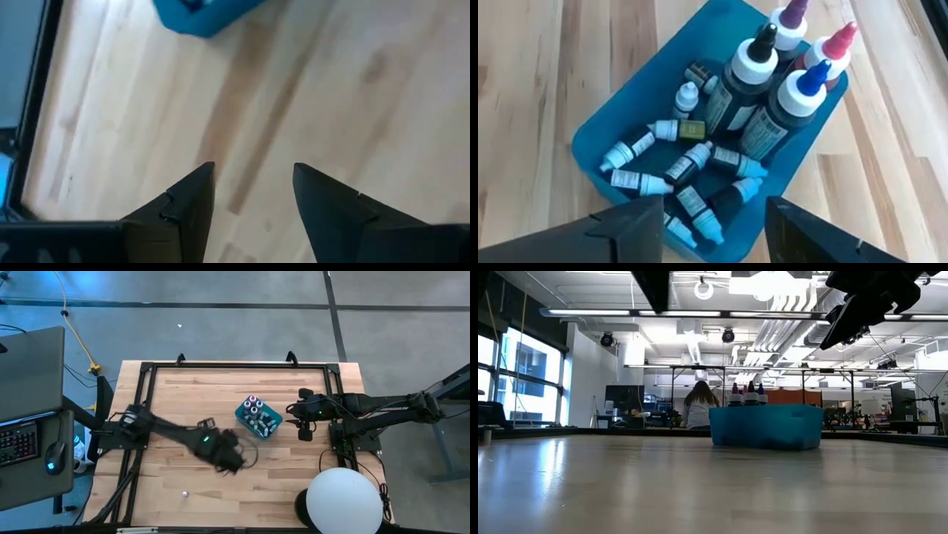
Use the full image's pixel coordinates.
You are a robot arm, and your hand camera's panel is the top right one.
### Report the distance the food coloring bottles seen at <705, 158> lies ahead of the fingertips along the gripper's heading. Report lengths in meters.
About 0.17 meters

